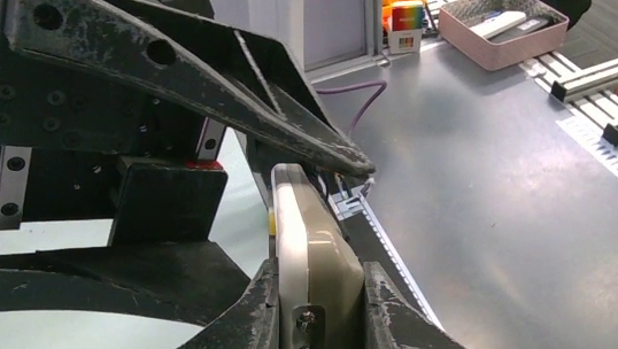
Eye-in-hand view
* **less depth (the spot at pixel [580, 199] vs the remote at [308, 311]):** the remote at [308, 311]
* **the spot at pixel [248, 77]-to-spot at pixel [399, 264] depth gap:** 0.420 m
* **distance between the spot at pixel [580, 199] and the remote at [308, 311]:** 0.655 m
* **distance from the spot at pixel [133, 178] to the spot at pixel [248, 77]:** 0.067 m
* **the spot at pixel [61, 12] depth value:** 0.156 m
* **the spot at pixel [133, 178] camera range:** 0.213 m
* **the spot at pixel [278, 239] z distance from camera:** 0.118 m
* **the spot at pixel [466, 142] camera range:** 0.752 m
